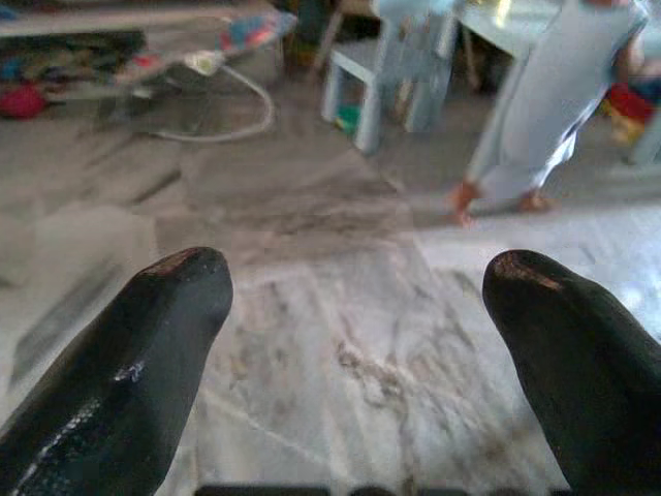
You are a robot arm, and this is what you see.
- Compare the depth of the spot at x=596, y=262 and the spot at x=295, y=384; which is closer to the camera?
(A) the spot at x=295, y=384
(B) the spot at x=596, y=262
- A
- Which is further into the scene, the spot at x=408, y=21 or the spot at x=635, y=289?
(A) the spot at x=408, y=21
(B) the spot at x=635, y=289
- A
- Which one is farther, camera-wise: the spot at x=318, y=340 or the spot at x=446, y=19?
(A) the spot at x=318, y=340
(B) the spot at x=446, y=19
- B
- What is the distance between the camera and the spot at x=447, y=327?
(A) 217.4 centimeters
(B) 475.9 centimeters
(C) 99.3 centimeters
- C
